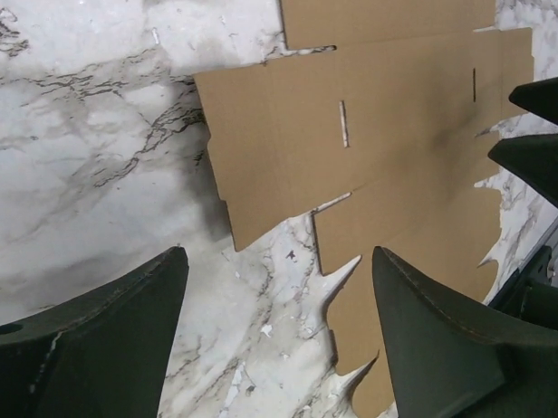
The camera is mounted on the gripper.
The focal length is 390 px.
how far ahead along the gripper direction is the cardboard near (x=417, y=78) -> 18.1 cm
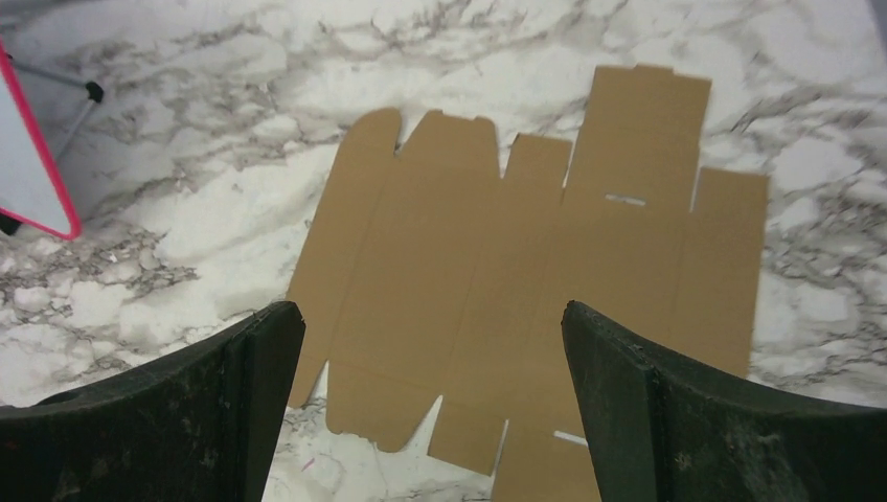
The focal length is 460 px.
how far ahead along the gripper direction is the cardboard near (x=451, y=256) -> 14.2 cm
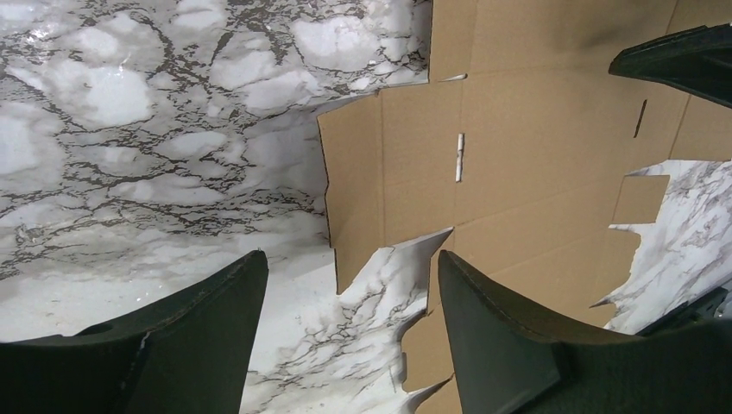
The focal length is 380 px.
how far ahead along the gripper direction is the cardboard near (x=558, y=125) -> 12.2 cm
